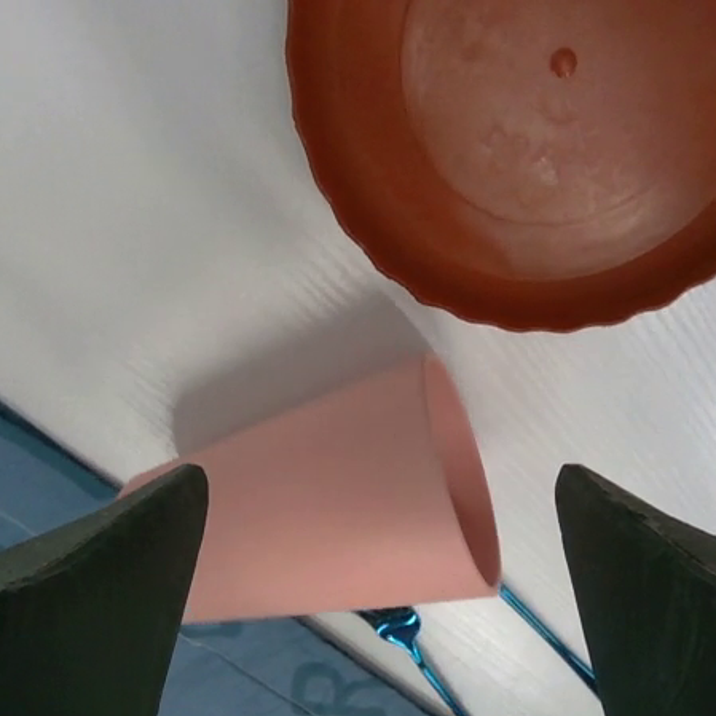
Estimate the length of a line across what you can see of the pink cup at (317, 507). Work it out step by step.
Physical size ≈ 7.0 cm
Edge pixels: (280, 417), (358, 608)
Apparent size = √((358 - 280)² + (608 - 417)²) = 206 px
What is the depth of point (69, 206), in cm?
21.7
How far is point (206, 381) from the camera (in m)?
0.251
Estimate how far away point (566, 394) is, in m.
0.257
